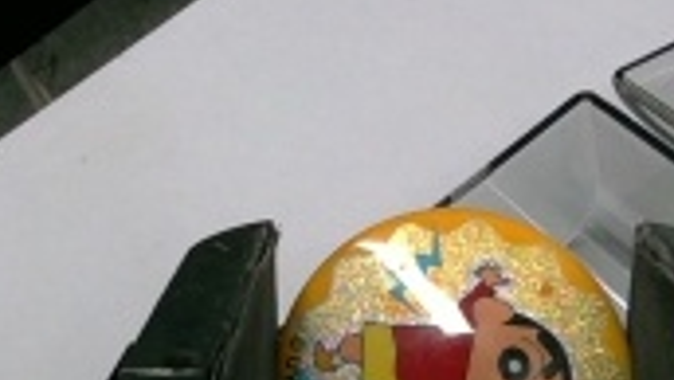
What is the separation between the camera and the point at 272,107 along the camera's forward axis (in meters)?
0.261

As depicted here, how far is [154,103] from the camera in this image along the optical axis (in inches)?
10.99

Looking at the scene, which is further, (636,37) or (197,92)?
(197,92)

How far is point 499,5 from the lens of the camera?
253 mm

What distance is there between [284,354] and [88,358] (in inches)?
5.97

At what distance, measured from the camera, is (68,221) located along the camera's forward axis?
0.862 feet

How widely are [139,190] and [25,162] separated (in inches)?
1.95

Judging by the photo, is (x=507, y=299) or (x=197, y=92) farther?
(x=197, y=92)

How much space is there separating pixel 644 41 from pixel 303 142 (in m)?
0.098

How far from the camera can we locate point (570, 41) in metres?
0.236

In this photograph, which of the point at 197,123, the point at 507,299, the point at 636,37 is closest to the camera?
the point at 507,299

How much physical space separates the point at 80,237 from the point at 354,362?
7.27 inches

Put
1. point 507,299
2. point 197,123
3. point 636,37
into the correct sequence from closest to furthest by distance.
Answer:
point 507,299 → point 636,37 → point 197,123

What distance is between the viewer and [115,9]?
140.7cm

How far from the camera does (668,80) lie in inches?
6.67

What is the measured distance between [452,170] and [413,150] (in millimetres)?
14

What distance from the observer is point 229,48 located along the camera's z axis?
28.3cm

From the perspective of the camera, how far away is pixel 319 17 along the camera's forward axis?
0.276 metres

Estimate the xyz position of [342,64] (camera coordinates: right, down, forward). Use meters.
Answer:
(0.002, -0.038, 0.261)

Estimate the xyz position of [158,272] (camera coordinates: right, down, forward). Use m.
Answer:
(-0.049, 0.023, 0.240)

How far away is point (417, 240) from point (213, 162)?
16.7cm

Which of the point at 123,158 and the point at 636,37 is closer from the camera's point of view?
the point at 636,37

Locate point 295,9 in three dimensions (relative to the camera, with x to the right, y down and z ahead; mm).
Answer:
(-13, -58, 282)
